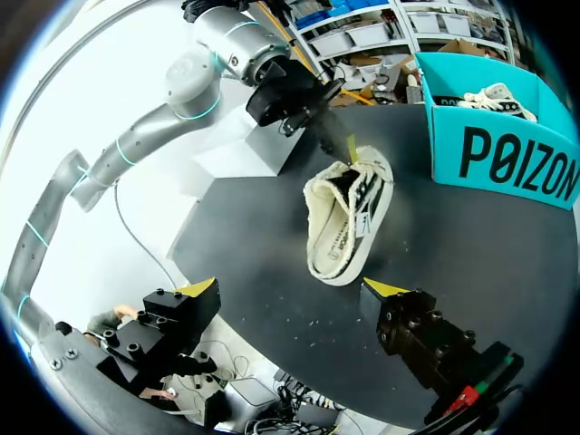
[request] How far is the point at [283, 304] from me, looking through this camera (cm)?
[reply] 31.2
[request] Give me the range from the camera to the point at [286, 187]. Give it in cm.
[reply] 47.5
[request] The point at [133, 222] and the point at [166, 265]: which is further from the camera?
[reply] point at [166, 265]
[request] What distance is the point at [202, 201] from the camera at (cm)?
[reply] 71.9
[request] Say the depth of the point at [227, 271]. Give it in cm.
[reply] 43.0
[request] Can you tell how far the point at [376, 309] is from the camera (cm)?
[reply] 7.8
